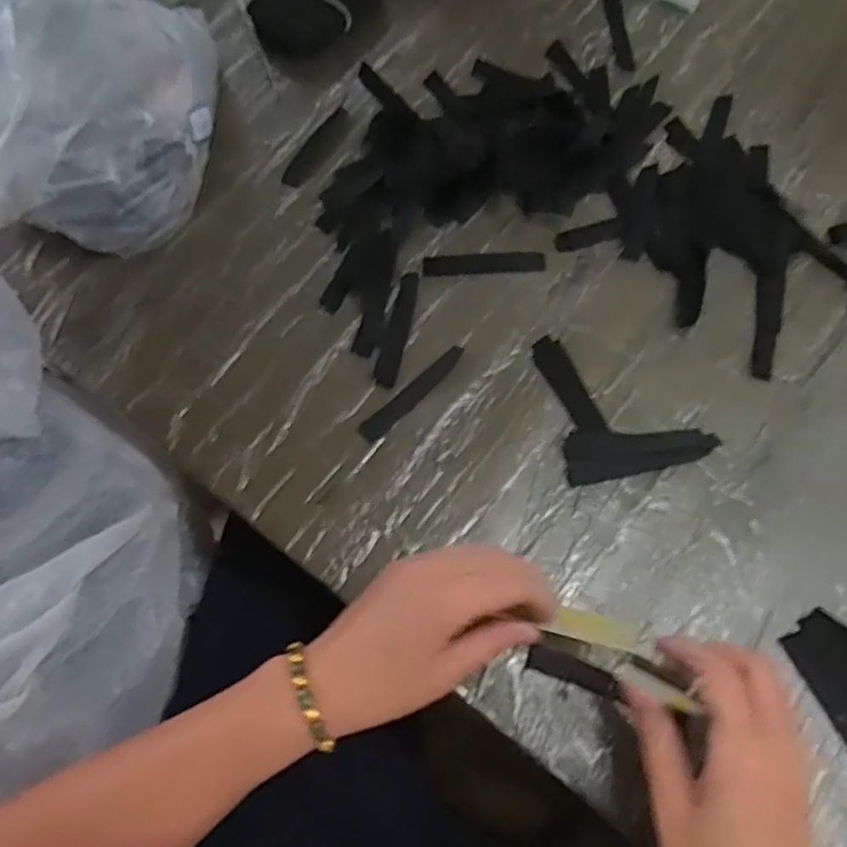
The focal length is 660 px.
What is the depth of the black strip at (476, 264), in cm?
49.9
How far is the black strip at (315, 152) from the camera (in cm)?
54.7
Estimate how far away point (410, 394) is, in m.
0.455
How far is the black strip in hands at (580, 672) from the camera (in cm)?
38.1
